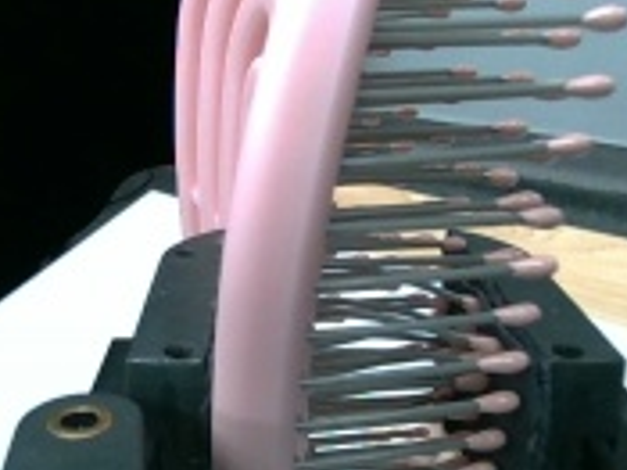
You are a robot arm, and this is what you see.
From where the picture was taken, the brush at (277, 267) is about 2.6in away.
The z-distance from the camera to the spot at pixel (610, 328) is 16.2in.
The distance between the lens and the spot at pixel (170, 295) is 3.7in.
